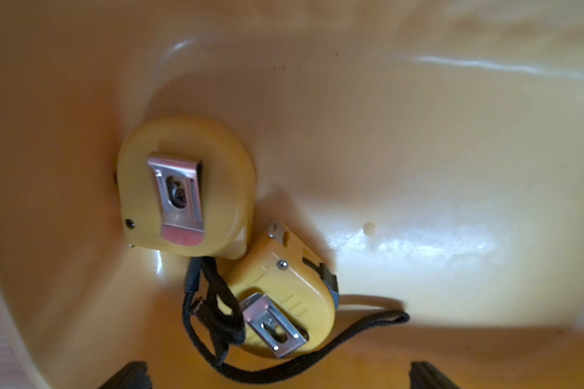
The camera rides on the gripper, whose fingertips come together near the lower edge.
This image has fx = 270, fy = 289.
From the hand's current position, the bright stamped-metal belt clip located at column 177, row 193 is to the left.
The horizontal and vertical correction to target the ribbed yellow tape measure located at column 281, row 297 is 0.004 meters right and 0.008 meters up.
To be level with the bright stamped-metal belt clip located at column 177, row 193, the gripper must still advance 0.036 meters.
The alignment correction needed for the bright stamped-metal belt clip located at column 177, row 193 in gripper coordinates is 0.037 meters left and 0.051 meters up.
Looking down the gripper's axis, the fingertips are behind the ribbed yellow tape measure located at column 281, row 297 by 0.029 meters.
